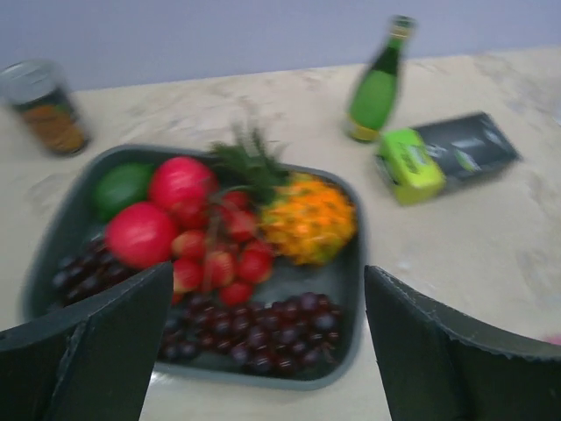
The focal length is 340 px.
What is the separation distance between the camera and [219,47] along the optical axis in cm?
55.4

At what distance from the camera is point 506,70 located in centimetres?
65.9

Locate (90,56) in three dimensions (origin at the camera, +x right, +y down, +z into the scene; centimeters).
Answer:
(-29.9, -24.0, 51.8)

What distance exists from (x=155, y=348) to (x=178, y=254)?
26.3cm

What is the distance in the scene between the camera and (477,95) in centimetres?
62.0

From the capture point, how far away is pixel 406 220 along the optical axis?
19.08 inches

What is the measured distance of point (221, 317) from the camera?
1.183 feet

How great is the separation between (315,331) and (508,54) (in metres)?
0.70

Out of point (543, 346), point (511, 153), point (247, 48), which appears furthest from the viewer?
point (247, 48)

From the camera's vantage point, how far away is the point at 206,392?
1.204ft

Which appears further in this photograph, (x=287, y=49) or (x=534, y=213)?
(x=287, y=49)

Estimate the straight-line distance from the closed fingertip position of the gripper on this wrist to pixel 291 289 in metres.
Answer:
0.28

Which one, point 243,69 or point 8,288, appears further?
point 243,69

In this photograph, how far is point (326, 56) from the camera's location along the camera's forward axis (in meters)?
0.61

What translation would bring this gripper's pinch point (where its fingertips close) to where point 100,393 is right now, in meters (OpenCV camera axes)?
(-0.040, 0.023, -0.060)

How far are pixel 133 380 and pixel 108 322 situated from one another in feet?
0.09

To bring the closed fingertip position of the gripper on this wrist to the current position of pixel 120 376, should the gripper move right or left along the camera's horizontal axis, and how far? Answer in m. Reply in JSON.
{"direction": "left", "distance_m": 0.040}

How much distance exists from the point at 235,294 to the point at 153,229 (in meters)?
0.12

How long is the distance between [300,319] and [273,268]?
0.10 metres

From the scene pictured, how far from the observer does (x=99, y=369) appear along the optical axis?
0.09 meters

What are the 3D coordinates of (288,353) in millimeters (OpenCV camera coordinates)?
(3, 143, 347)

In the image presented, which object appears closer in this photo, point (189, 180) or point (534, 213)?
point (189, 180)

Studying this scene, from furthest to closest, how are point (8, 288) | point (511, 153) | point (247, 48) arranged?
1. point (247, 48)
2. point (511, 153)
3. point (8, 288)

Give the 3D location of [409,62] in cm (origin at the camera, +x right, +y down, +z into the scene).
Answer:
(23.7, -28.8, 64.9)

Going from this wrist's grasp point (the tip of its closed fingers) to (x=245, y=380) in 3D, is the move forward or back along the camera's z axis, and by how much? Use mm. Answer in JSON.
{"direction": "forward", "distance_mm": 168}

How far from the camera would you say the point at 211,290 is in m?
0.39

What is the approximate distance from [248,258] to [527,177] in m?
0.47
